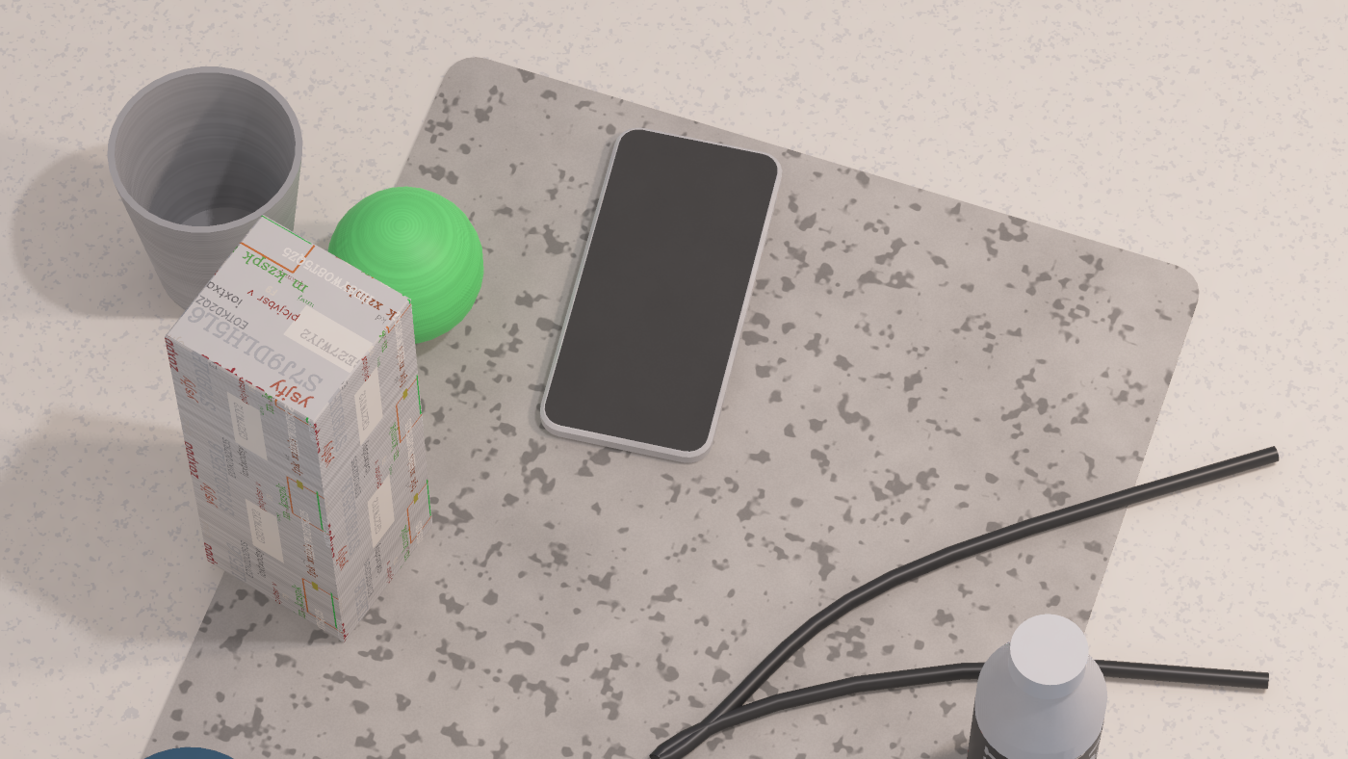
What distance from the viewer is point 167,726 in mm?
1910

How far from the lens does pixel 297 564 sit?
1.889 meters

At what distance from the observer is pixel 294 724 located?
1.911m

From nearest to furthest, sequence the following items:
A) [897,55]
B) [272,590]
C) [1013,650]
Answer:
[1013,650] < [272,590] < [897,55]

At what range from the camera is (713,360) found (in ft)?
6.508

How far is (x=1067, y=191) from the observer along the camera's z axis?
2035 millimetres

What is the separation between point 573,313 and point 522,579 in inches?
4.90

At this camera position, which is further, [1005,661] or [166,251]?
[166,251]

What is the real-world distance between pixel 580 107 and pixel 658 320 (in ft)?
0.386

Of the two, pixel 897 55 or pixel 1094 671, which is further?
pixel 897 55

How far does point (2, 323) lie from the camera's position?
2003 millimetres

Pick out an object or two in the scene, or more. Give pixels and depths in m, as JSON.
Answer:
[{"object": "ball", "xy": [415, 253], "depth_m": 1.944}]

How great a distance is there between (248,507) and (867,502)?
267 millimetres

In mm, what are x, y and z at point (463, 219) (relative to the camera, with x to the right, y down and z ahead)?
(-89, -67, 1966)

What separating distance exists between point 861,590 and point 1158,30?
314 mm

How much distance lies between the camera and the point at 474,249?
196.3 centimetres

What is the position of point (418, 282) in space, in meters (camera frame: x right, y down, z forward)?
(-0.106, -0.040, 1.945)

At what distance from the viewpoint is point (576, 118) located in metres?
2.051
